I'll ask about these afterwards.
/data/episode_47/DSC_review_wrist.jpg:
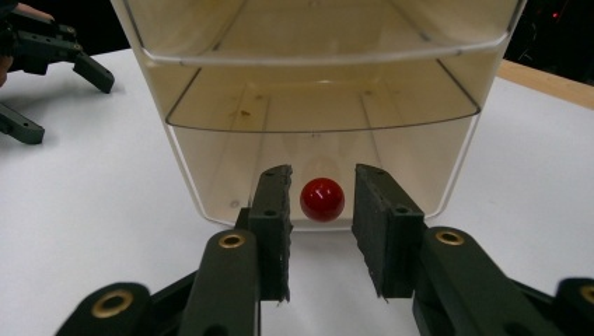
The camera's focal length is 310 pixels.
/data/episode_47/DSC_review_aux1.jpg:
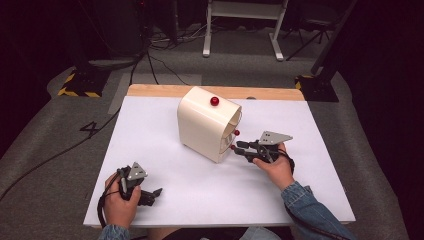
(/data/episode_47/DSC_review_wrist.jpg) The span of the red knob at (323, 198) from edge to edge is 0.6 inches.
